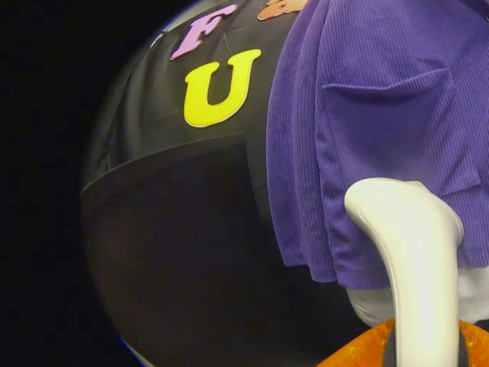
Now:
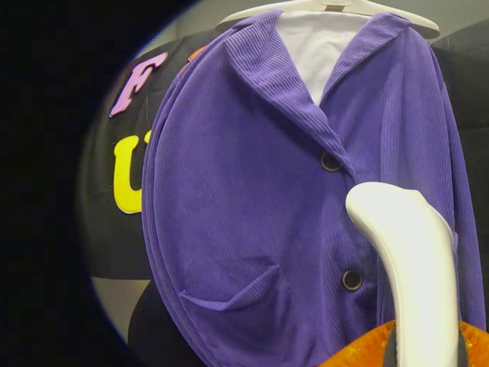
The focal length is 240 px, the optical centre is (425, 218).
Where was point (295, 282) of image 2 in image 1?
[468, 82]
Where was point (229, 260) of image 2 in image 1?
[413, 56]
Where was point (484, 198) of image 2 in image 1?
out of view
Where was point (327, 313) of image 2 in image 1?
out of view
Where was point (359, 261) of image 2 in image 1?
out of view
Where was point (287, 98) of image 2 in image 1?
out of view
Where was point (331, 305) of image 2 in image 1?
out of view
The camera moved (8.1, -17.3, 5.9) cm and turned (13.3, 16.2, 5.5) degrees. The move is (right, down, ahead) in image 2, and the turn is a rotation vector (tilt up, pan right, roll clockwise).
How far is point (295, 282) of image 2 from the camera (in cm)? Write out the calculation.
In image 1: (468, 82)
Lens distortion: too large to triangulate
Depth ~ 18.3 cm
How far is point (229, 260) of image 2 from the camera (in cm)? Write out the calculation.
In image 1: (413, 56)
Lens distortion: too large to triangulate
Depth ~ 14.9 cm
